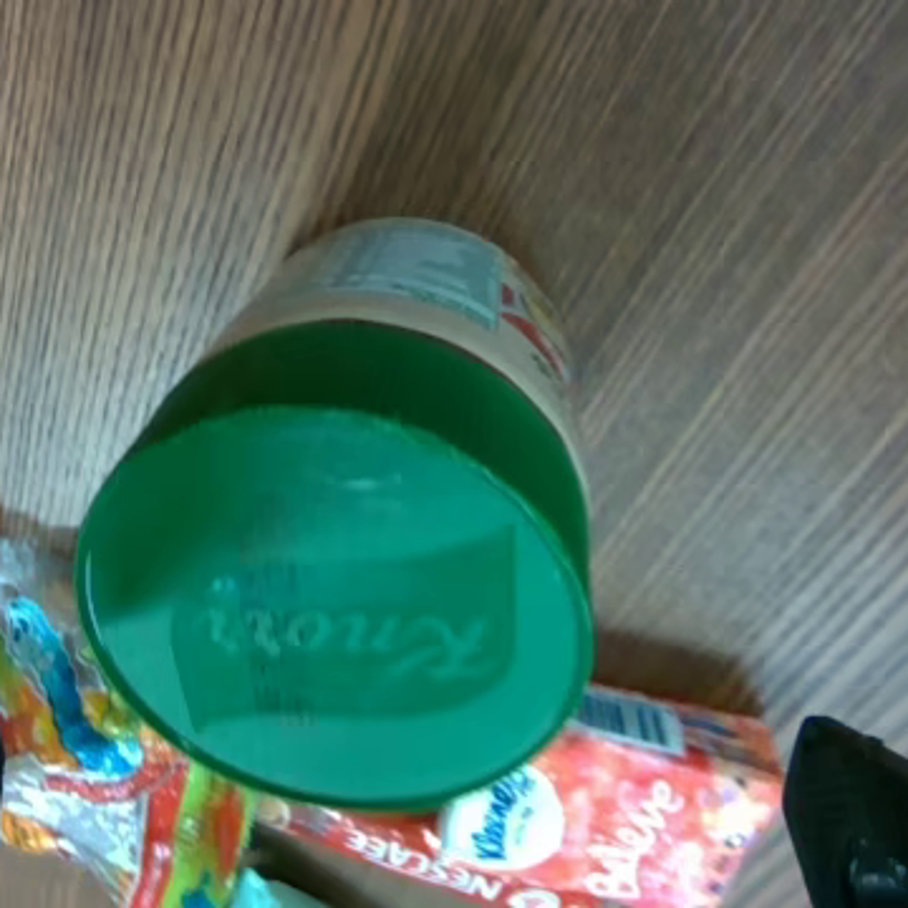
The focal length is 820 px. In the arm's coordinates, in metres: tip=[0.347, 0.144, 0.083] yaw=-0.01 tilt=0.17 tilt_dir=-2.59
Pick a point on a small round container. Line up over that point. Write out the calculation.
Small round container: at (331, 556)
Going straight down, the gripper lands at: (403, 693)
Error right in the image: about -0.008 m
Error up in the image: about 0.020 m
Image right, in the arm's axes = (cos(yaw), sin(yaw)) = (cos(-0.01), sin(-0.01)) = (1.000, -0.010)
Image up, in the arm's axes = (-sin(yaw), cos(yaw)) = (0.010, 1.000)
Move = error right * image right + error up * image up = -0.008 * (1.000, -0.010) + 0.020 * (0.010, 1.000) = (-0.008, 0.020) m
Goal = tip + move = (0.347, 0.144) + (-0.008, 0.020) = (0.339, 0.164) m
Distance to move = sqrt((-0.008)^2 + 0.020^2) = 0.022 m
Already lined up (within 0.02 m)? 0.022 >= 0.02, so no
